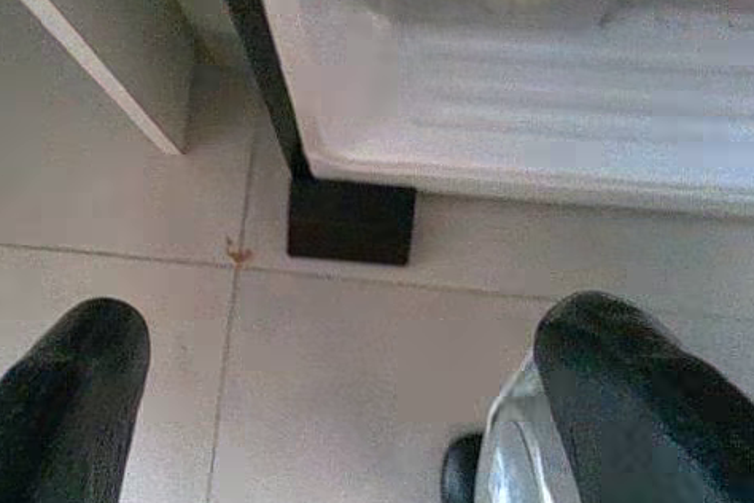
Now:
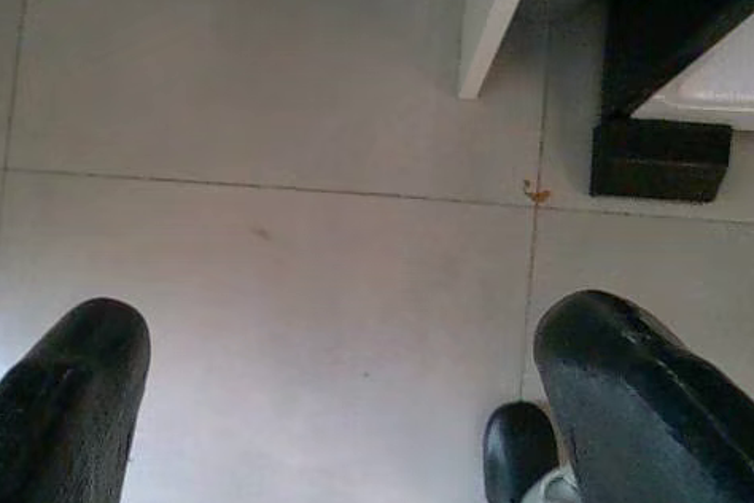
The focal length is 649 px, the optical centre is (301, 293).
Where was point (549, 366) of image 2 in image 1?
on the gripper
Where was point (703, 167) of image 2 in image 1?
[392, 230]
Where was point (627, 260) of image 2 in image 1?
[327, 324]
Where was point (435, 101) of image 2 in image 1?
[143, 158]
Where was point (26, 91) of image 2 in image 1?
out of view
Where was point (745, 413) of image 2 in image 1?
on the gripper
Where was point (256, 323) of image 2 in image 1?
out of view
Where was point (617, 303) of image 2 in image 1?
on the gripper
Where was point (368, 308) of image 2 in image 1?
hidden
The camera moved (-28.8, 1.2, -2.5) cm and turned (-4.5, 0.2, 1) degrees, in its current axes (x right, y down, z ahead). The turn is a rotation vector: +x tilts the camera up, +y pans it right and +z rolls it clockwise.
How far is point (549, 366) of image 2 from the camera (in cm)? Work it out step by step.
In image 1: it moves with the camera, so can't triangulate
Estimated depth: about 10.0 cm
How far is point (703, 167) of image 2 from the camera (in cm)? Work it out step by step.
In image 1: (392, 230)
Lens distortion: small
Corrected for the turn = (392, 230) rotated by (4.5, -0.2, -1) degrees = (389, 177)
Disparity in x = 389 - 703 = -314 px
Pixels from centre = 389 - 301 = 88 px
Depth = (focal length * move right - pixels from centre * move ahead) / disparity = (649 * (-28.8) - 88 * (-2.5)) / (-314) = (-18691.2 - (-220)) / (-314) = -18471.2 / (-314) = 58.8 cm
